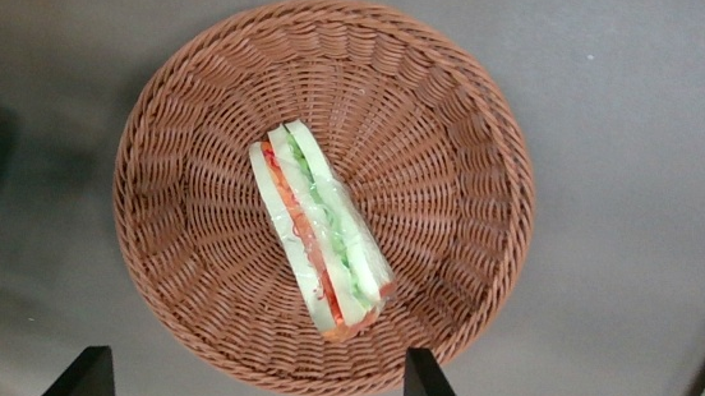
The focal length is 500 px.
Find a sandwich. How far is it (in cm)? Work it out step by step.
Pixel: (318, 231)
Edges: (282, 247), (357, 210)
Size in pixels = √((357 − 282)² + (247 − 210)²) = 84 px
True size ≈ 5.3 cm
Distance from the camera = focal length × true size ÷ size in pixels = 500 × 5.3 ÷ 84 = 31.5 cm
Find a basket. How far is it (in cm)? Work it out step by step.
Pixel: (424, 164)
Edges: (114, 198), (533, 198)
Size in pixels = 533 − 114 = 419 px
True size ≈ 29.0 cm
Distance from the camera = focal length × true size ÷ size in pixels = 500 × 29.0 ÷ 419 = 34.6 cm
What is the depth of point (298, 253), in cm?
30.7
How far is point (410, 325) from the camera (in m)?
0.390
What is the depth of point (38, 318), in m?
0.454
